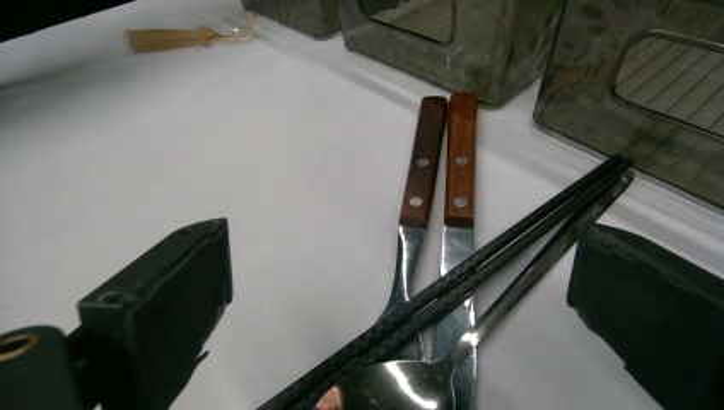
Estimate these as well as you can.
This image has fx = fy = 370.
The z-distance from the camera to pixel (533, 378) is 12.3 centimeters.
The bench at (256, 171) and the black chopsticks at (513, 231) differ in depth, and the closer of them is the black chopsticks.
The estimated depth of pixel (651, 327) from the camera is 6.6 centimeters.
